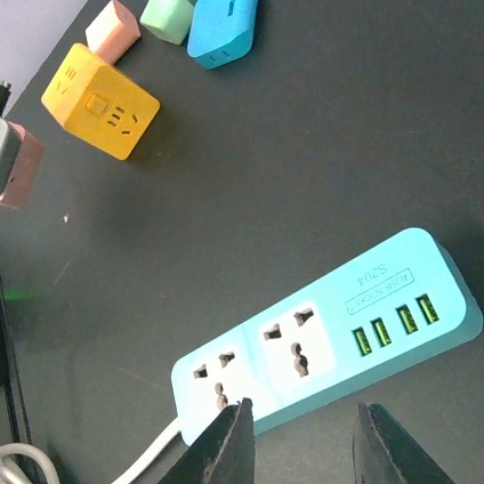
Question: If sunlight bounced off a mirror at the plug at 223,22 and landed on the pink socket block at 114,31, which way in the frame would the reflected light travel, left or right?
Answer: Left.

Question: Which side of the pink socket block at 114,31, right or left in the camera view, faces away from the plug?
Answer: Left.

